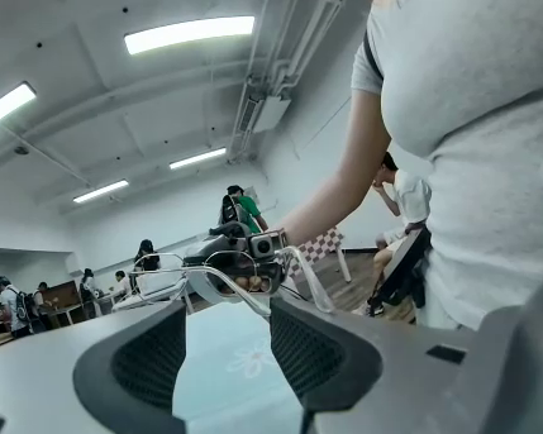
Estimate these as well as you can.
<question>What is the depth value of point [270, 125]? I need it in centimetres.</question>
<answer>384.5 cm.</answer>
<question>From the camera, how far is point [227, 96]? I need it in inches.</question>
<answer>119.9 in.</answer>
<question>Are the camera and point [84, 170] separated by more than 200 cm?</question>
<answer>Yes.</answer>
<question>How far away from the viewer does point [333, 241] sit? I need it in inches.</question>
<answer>91.2 in.</answer>
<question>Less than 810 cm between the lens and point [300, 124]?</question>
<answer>Yes.</answer>
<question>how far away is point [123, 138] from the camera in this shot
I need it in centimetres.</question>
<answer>260.7 cm.</answer>
